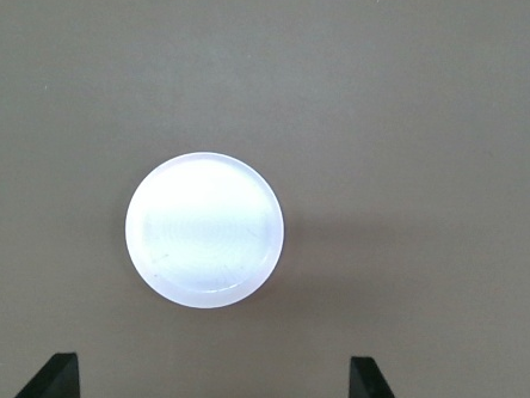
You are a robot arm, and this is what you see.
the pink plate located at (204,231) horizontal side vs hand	left
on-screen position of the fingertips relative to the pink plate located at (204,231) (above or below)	below
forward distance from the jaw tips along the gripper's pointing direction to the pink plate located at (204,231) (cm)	39
